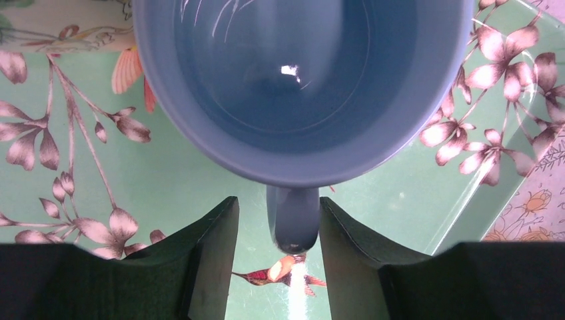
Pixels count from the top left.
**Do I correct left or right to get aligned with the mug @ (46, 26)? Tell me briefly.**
To center on the mug @ (46, 26), the arm must translate left.

